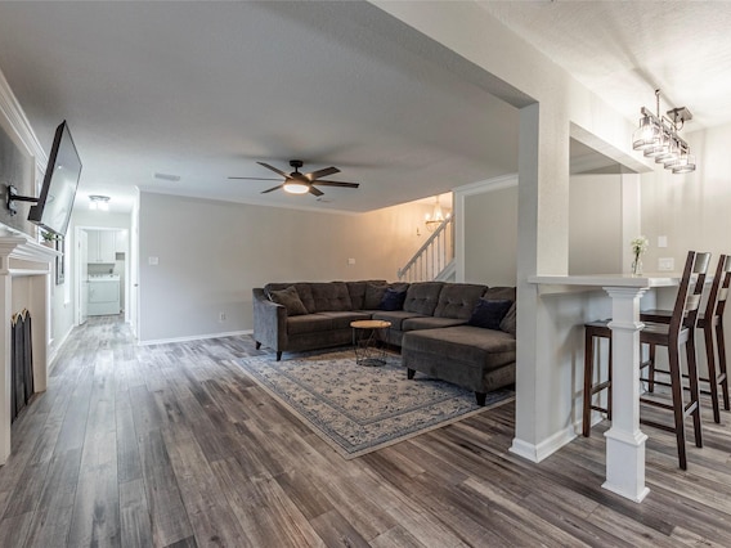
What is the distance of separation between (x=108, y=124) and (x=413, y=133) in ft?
8.31

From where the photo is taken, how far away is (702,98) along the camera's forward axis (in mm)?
2624

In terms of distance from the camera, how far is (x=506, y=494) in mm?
1722

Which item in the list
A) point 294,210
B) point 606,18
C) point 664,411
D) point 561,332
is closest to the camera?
point 606,18

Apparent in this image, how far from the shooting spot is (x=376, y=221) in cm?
754

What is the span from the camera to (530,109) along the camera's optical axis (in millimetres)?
2093

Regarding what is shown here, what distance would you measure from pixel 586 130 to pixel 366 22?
179 cm

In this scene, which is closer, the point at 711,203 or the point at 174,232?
the point at 711,203

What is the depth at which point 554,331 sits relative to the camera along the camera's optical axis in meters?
2.16

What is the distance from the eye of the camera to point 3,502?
1.60 metres

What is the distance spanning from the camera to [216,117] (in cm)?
276

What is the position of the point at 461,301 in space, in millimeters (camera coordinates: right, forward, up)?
(1192, 4500, -346)

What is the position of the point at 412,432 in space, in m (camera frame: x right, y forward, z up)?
(0.30, 2.35, -1.04)

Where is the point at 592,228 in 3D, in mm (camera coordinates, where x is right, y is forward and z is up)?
(2157, 3462, 436)

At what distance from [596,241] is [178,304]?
5.41 meters

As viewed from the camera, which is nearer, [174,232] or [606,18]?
[606,18]

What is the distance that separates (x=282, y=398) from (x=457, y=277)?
3.49 meters

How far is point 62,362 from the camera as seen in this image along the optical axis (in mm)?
4049

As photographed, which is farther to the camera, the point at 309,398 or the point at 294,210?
the point at 294,210

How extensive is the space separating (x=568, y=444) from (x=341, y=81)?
2.68 meters

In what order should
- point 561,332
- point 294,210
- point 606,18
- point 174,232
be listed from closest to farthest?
point 606,18, point 561,332, point 174,232, point 294,210

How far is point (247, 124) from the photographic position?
290cm

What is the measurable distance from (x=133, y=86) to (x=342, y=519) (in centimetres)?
279
